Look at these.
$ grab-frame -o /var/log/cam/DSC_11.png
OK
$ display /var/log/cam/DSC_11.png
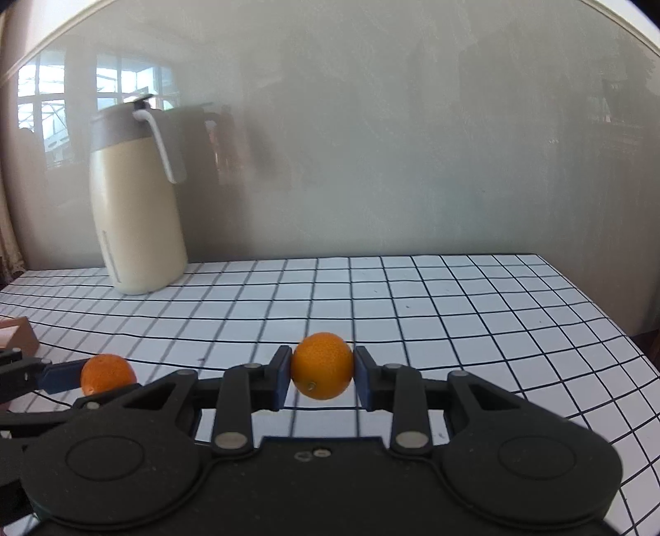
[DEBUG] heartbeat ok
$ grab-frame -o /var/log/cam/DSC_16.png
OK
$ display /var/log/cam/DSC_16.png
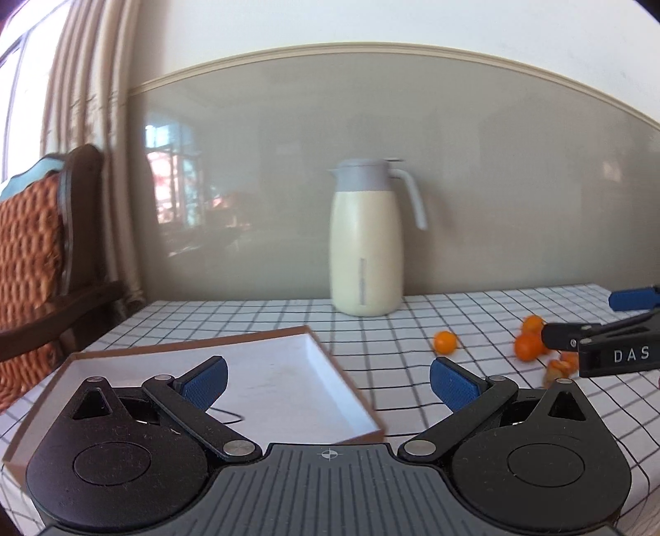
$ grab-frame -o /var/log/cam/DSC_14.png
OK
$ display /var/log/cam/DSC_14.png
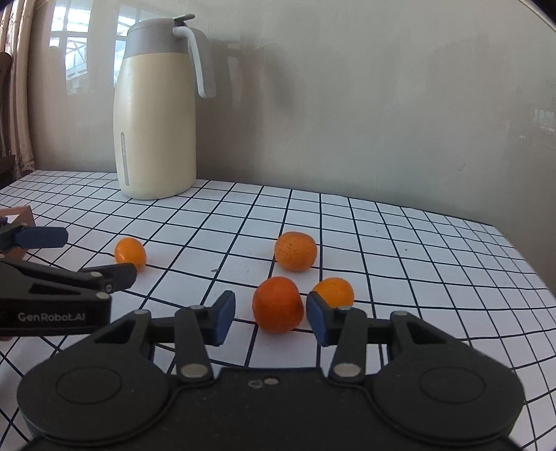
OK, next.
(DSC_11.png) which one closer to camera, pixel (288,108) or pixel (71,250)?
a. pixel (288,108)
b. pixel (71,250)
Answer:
a. pixel (288,108)
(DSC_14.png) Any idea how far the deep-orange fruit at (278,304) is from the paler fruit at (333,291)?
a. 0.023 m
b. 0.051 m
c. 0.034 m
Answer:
b. 0.051 m
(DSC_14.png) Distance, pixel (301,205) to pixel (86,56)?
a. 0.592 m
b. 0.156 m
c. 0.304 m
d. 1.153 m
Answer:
a. 0.592 m
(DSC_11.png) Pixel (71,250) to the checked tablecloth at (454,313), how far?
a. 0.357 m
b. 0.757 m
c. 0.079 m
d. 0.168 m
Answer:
b. 0.757 m
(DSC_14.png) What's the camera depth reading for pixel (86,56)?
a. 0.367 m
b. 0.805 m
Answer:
a. 0.367 m
